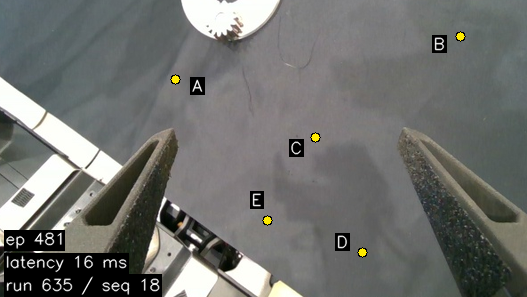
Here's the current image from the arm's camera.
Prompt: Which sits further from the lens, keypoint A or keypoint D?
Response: keypoint A

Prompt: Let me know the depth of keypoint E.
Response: 36.5 cm

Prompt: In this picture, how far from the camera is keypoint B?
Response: 30.6 cm

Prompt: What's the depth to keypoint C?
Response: 34.8 cm

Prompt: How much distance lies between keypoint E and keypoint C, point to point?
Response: 12.0 cm

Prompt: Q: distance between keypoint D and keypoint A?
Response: 32.6 cm

